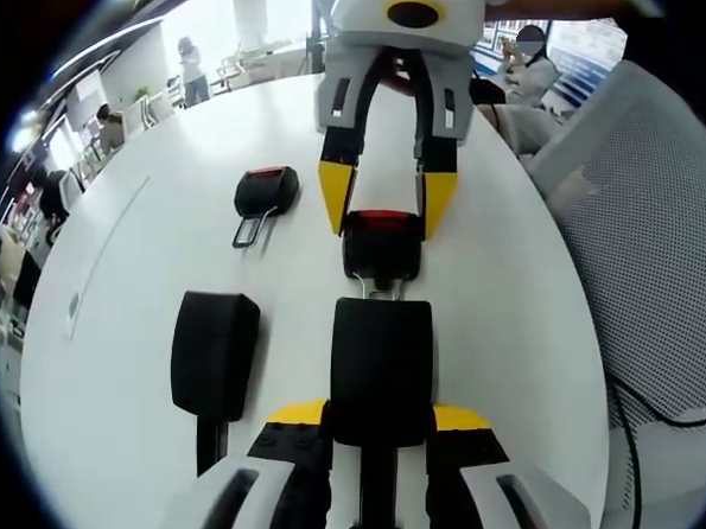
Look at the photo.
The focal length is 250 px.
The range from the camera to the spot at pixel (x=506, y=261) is 170 mm.
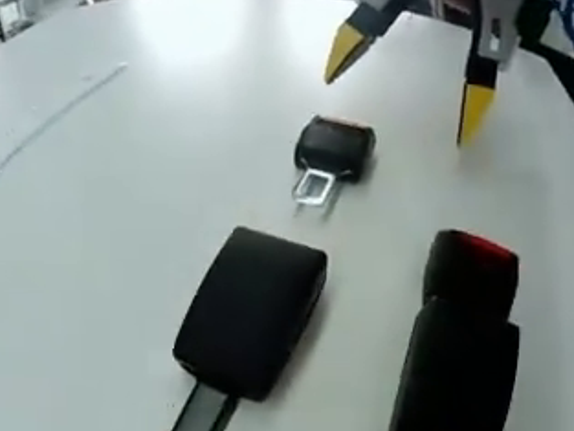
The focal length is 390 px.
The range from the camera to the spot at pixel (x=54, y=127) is 335 mm.
